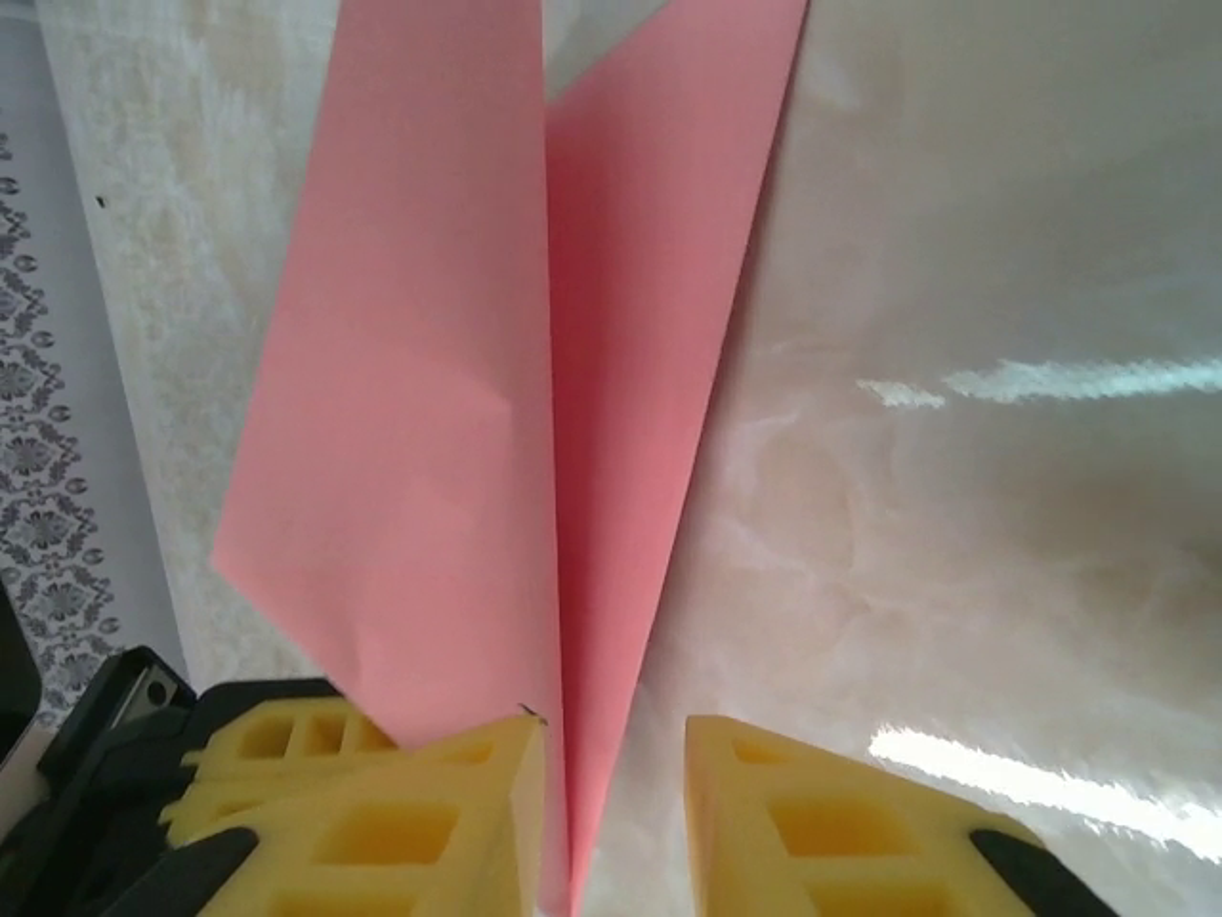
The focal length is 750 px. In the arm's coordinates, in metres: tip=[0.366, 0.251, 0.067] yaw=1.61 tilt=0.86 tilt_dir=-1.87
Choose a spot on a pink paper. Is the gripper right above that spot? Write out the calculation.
Pink paper: pixel (659, 138)
Going straight down, the gripper lands at: (852, 625)
Error right in the image: about -0.041 m
Error up in the image: about 0.086 m
Image right, in the arm's axes = (cos(yaw), sin(yaw)) = (cos(1.61), sin(1.61)) = (-0.039, 0.999)
Image up, in the arm's axes = (-sin(yaw), cos(yaw)) = (-0.999, -0.039)
Move = error right * image right + error up * image up = -0.041 * (-0.039, 0.999) + 0.086 * (-0.999, -0.039) = (-0.084, -0.044) m
Goal = tip + move = (0.366, 0.251) + (-0.084, -0.044) = (0.282, 0.207) m
Distance to move = sqrt((-0.084)^2 + (-0.044)^2) = 0.095 m
Lined up (within 0.02 m)? 0.095 >= 0.02, so no
